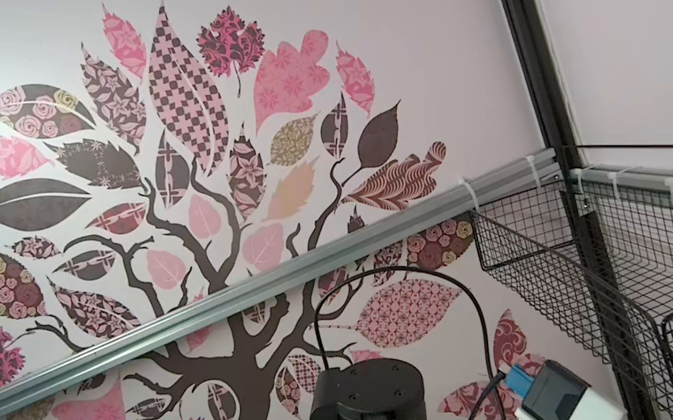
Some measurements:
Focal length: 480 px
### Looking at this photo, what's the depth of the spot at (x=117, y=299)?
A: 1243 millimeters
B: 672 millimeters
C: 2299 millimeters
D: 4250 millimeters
B

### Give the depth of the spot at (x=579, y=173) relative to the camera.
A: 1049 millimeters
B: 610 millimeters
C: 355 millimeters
B

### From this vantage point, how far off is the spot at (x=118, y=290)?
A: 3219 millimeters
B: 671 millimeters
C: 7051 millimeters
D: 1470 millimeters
B

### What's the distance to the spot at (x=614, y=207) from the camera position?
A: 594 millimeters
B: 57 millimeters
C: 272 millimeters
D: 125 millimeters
A

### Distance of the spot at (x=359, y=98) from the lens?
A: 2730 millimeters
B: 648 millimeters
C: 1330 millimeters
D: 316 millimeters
B

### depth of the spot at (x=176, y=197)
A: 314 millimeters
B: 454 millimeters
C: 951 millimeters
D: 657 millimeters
D

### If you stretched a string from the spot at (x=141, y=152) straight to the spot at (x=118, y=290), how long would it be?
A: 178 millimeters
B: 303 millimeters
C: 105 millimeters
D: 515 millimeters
A

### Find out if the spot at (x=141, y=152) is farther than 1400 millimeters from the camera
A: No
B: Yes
A

